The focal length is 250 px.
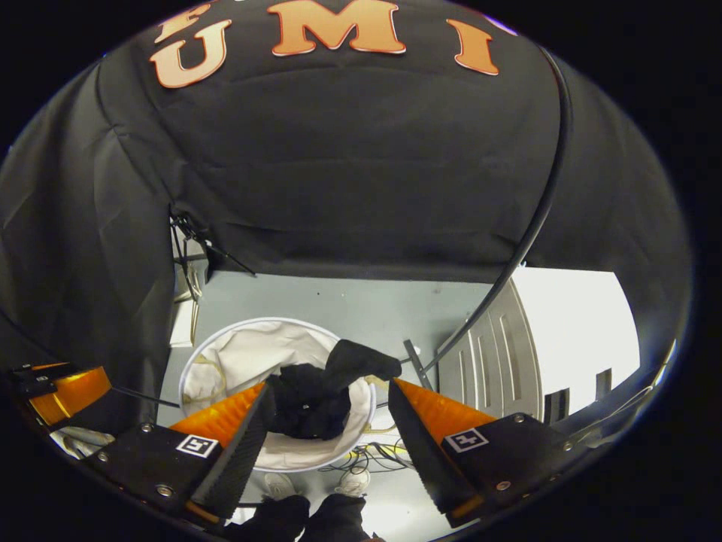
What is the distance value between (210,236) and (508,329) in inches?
47.72

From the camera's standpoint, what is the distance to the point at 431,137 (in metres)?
0.660

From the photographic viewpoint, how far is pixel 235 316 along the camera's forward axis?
3.336 ft

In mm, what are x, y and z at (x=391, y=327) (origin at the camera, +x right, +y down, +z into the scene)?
(150, 303, 1101)

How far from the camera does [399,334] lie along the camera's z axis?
3.558 feet

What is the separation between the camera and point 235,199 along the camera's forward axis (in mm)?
842

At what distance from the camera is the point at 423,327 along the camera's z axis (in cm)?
111.9

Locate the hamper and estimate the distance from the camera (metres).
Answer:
(232, 354), 0.487 metres

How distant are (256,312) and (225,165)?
2.524 feet

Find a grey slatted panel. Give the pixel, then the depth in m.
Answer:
(490, 354), 0.538 m

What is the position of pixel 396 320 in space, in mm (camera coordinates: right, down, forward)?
(177, 268, 1128)

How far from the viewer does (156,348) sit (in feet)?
2.456

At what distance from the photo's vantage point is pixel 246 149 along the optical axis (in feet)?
2.185

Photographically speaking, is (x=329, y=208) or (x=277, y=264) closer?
(x=329, y=208)

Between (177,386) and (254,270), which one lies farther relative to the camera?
(254,270)

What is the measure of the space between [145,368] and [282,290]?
33.00 inches

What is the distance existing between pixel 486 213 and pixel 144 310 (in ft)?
5.230

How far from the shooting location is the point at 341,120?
61.0 cm

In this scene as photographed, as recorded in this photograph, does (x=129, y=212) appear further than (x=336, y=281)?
No
